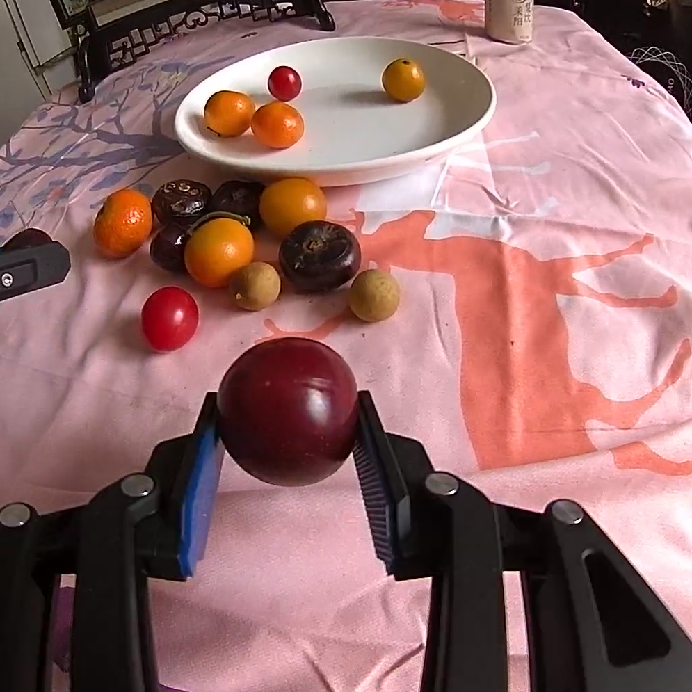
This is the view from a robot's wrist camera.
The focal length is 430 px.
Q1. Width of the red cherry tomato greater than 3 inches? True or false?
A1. False.

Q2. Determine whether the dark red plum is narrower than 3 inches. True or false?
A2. True.

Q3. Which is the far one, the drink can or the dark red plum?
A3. The drink can.

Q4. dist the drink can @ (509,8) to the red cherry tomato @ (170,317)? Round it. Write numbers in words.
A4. Twenty inches.

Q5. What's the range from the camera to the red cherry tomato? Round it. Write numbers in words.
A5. Eight inches.

